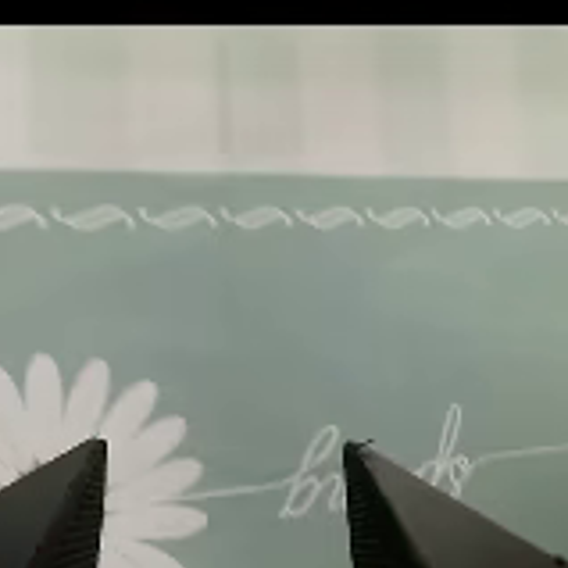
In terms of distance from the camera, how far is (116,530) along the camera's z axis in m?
0.319

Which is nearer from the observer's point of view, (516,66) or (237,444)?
(237,444)

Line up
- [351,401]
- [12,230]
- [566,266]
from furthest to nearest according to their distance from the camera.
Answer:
[566,266], [351,401], [12,230]

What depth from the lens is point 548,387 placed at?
1.372 feet

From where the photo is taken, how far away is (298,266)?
1.207 feet

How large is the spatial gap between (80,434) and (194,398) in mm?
48

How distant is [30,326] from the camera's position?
316 millimetres

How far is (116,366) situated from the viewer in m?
0.328

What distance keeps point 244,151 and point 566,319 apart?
0.182 meters

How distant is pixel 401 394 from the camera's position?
0.382m

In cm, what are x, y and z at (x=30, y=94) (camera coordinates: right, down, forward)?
(-9.7, -7.2, 32.8)

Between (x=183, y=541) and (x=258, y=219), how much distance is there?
0.443 ft

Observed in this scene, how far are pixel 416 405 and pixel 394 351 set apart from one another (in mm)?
26

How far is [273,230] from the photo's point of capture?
0.365 metres

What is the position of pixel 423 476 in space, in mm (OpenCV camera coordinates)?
(62, 86, 382)

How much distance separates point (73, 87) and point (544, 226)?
0.234 metres

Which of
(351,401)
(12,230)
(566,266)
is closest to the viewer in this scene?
(12,230)

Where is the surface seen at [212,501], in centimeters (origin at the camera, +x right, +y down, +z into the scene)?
(-2.8, 8.7, 33.8)

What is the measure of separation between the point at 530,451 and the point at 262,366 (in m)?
0.144

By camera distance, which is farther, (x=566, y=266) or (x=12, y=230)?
(x=566, y=266)

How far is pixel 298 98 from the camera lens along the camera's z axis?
1.240 ft

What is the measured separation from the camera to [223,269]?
0.353 metres

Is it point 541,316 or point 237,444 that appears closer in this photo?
point 237,444
